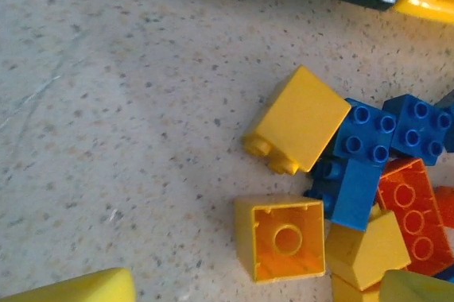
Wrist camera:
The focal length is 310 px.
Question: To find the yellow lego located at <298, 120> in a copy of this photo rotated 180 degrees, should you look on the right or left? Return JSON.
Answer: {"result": "left"}

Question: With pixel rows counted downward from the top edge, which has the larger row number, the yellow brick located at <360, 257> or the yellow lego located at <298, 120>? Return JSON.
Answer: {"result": "the yellow brick"}

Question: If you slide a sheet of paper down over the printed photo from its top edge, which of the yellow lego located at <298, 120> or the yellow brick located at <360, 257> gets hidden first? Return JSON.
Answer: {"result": "the yellow lego"}

